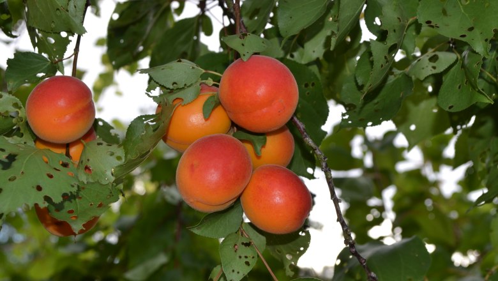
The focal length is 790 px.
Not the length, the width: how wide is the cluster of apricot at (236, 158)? ~0.100 meters.
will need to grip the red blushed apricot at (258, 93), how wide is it ~0.049 meters.
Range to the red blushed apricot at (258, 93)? ~0.475 meters.
